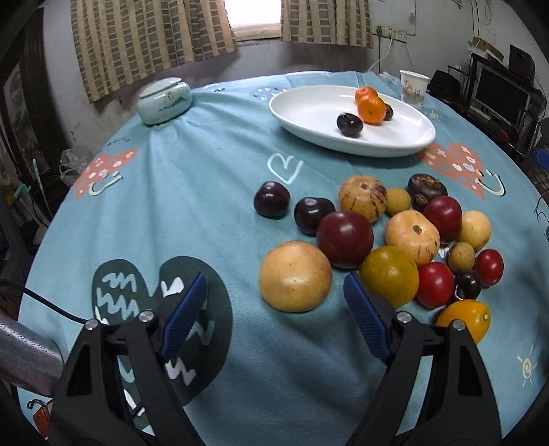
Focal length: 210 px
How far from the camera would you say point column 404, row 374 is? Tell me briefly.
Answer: Looks like 4.2 centimetres.
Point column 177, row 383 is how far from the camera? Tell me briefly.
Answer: About 9.1 centimetres from the camera.
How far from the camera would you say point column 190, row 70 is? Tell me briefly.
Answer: Approximately 82.3 centimetres.
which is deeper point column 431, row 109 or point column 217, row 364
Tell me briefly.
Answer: Farther: point column 431, row 109
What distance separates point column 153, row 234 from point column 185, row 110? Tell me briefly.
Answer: That's roughly 36.6 centimetres.
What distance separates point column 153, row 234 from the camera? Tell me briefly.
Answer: 17.4 centimetres, roughly.
